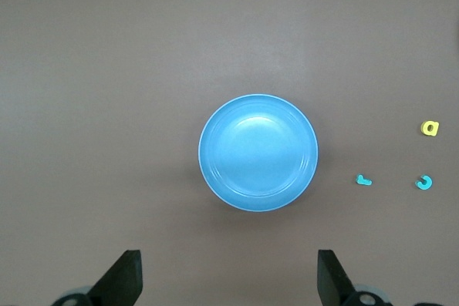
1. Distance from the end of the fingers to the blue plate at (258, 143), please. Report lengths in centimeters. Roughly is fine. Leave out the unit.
35
